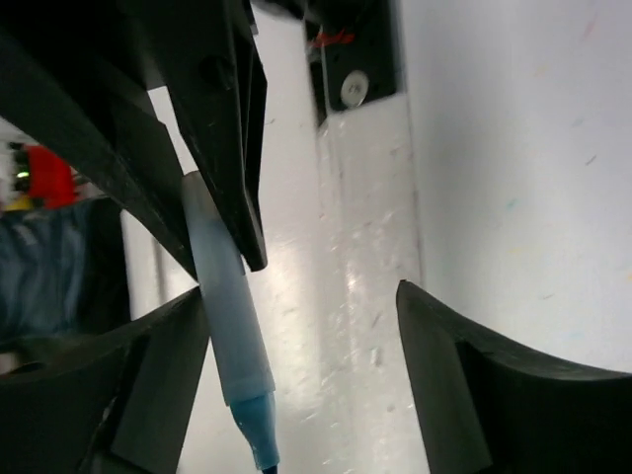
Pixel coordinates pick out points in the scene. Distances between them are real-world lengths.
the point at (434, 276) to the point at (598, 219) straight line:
12.5 centimetres
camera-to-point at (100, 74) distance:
9.7 centimetres
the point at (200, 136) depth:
10.6 centimetres
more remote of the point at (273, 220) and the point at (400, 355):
the point at (273, 220)
